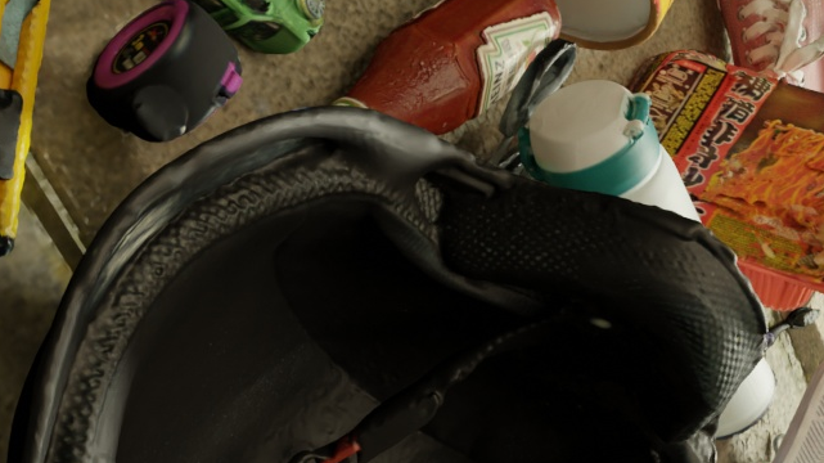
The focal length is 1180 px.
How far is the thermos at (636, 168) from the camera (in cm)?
64.0
